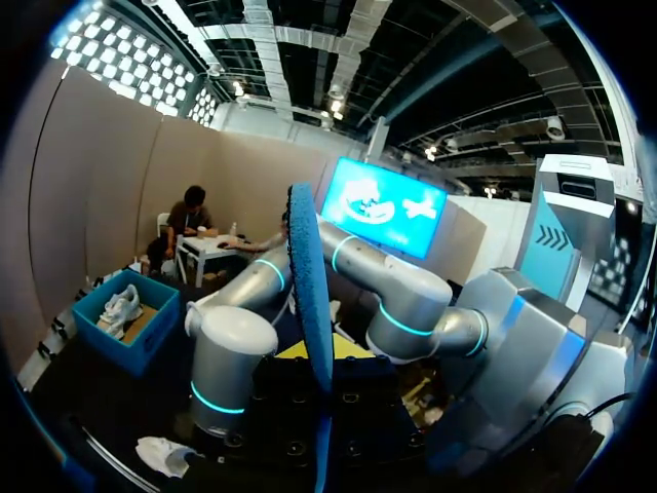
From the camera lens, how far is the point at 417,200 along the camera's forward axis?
172.3cm

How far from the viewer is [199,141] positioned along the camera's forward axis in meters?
2.04

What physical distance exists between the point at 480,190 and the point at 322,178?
671.6 centimetres

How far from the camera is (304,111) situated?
17.982 ft

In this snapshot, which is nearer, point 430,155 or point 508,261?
point 508,261

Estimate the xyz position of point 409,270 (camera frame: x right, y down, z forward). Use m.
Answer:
(0.145, 0.034, 0.364)

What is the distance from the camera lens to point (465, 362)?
0.43 metres

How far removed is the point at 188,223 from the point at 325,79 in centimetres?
471.9

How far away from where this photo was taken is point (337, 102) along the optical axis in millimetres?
4854

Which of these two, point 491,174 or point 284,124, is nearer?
point 491,174

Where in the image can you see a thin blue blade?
(308,287)

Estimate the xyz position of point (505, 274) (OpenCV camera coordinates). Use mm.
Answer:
(448, 58, 406)

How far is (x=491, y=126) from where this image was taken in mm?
3129

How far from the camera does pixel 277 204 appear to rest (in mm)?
2240

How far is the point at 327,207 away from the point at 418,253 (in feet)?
3.05

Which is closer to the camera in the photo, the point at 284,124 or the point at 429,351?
the point at 429,351

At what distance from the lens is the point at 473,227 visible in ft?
7.77

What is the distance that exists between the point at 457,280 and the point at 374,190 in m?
1.77
